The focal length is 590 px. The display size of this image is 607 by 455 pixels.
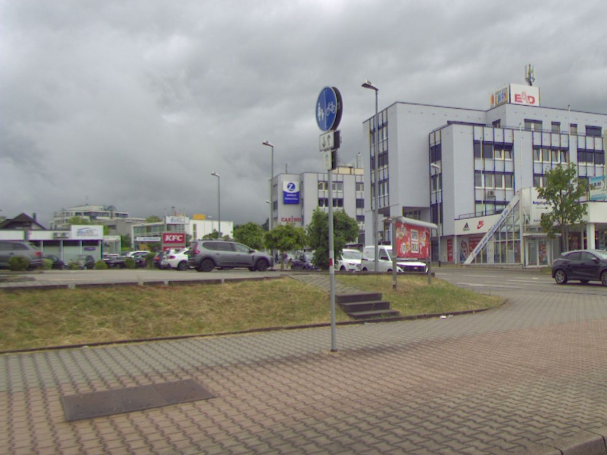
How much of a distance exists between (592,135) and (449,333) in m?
62.4

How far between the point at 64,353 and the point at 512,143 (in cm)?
5797

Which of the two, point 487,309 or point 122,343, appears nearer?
point 122,343

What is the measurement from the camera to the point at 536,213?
134ft

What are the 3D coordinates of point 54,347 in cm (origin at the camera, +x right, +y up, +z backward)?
(-339, -160, -868)

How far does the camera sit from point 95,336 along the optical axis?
9383 mm

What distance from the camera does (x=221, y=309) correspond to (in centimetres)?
1052

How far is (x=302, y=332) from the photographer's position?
30.9ft

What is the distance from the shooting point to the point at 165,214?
71.1 m

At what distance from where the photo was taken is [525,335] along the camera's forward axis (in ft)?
28.9

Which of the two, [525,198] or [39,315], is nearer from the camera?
[39,315]

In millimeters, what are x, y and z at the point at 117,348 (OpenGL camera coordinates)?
(-2492, -1604, -8470)

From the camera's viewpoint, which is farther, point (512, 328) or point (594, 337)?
point (512, 328)

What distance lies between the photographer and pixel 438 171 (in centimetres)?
6050

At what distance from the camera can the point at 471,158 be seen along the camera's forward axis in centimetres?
5787

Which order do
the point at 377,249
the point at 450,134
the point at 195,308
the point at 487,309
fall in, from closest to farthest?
the point at 195,308 < the point at 487,309 < the point at 377,249 < the point at 450,134

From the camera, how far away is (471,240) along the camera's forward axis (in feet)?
189

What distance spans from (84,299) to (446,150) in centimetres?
5255

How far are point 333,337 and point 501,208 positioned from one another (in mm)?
44823

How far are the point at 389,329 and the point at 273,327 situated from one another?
1.95 m

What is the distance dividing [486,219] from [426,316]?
4284 centimetres

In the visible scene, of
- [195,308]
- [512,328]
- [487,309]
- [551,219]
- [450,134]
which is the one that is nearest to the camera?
[512,328]

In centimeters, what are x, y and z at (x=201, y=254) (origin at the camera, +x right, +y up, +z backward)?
(-507, -135, -3099)
